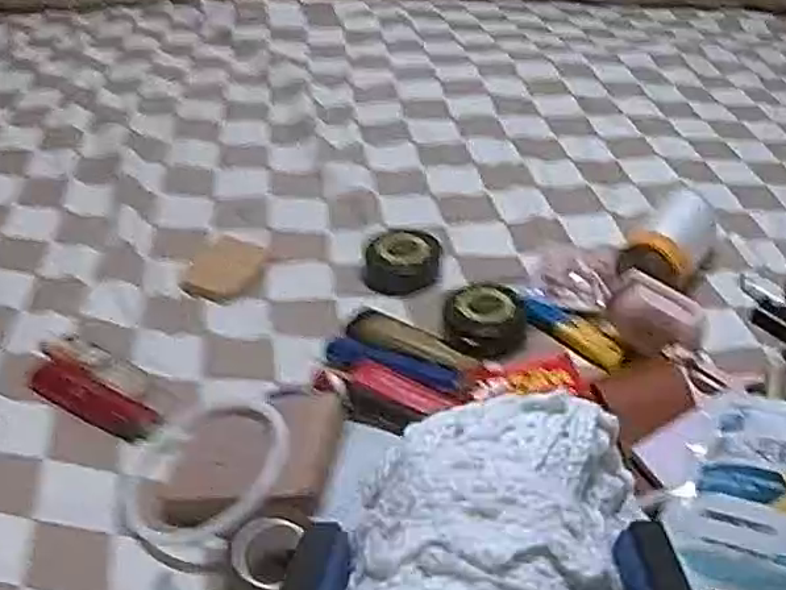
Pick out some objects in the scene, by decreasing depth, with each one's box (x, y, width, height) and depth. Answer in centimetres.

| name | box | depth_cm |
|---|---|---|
| black tape roll | [362, 229, 82, 67] | 47.8 |
| orange white bottle | [617, 188, 101, 103] | 46.8 |
| black tape roll | [442, 283, 86, 77] | 43.8 |
| white cable | [120, 399, 170, 166] | 31.0 |

